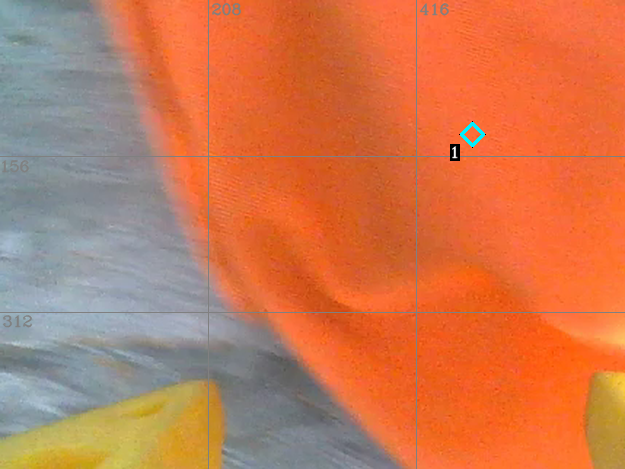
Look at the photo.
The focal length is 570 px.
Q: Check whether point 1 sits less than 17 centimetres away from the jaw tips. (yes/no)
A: Yes
